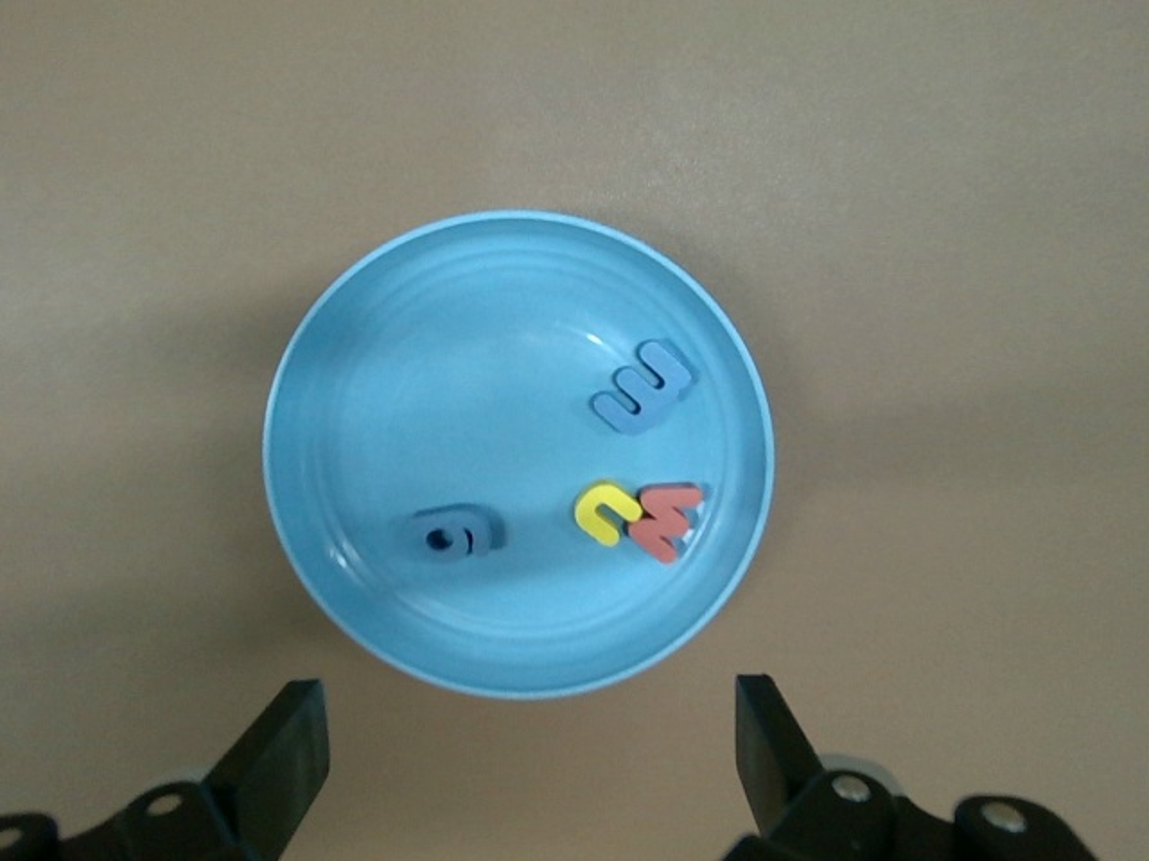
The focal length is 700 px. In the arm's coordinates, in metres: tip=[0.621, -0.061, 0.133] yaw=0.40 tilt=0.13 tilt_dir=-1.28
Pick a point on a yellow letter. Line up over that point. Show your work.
Yellow letter: at (591, 508)
Spot straight below the gripper: (554, 499)
Gap right in the picture ~ 0.016 m
Gap up in the picture ~ -0.001 m
Picture right, in the arm's axes = (cos(yaw), sin(yaw)) = (cos(0.40), sin(0.40)) = (0.921, 0.389)
Picture up, in the arm's axes = (-sin(yaw), cos(yaw)) = (-0.389, 0.921)
Move = gap right * picture right + gap up * picture up = 0.016 * (0.921, 0.389) + (-0.001) * (-0.389, 0.921) = (0.015, 0.005) m
Goal = tip + move = (0.621, -0.061) + (0.015, 0.005) = (0.636, -0.056) m
Distance to move = sqrt(0.015**2 + 0.005**2) = 0.016 m
Lined up already (within 0.02 m)? 0.016 < 0.02, so yes
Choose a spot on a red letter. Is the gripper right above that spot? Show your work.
Red letter: at (665, 521)
Spot straight below the gripper: (554, 499)
Gap right in the picture ~ 0.046 m
Gap up in the picture ~ -0.007 m
Picture right, in the arm's axes = (cos(yaw), sin(yaw)) = (cos(0.40), sin(0.40)) = (0.921, 0.389)
Picture up, in the arm's axes = (-sin(yaw), cos(yaw)) = (-0.389, 0.921)
Move = gap right * picture right + gap up * picture up = 0.046 * (0.921, 0.389) + (-0.007) * (-0.389, 0.921) = (0.045, 0.011) m
Goal = tip + move = (0.621, -0.061) + (0.045, 0.011) = (0.666, -0.050) m
Distance to move = sqrt(0.045**2 + 0.011**2) = 0.046 m
Lined up (within 0.02 m)? 0.046 >= 0.02, so no
